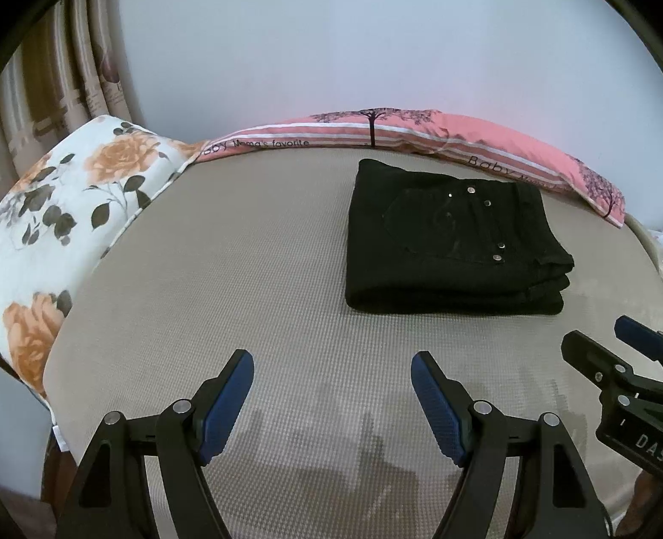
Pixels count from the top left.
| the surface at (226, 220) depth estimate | 34.2 cm. |
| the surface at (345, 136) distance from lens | 43.9 cm. |
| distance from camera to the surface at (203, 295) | 25.9 cm. |
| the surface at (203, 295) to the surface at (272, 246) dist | 9.7 cm. |
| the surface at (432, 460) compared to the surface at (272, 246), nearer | The surface at (432, 460). |
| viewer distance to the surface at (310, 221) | 32.5 cm. |
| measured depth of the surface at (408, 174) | 32.3 cm. |
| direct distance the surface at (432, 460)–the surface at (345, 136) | 48.6 cm. |
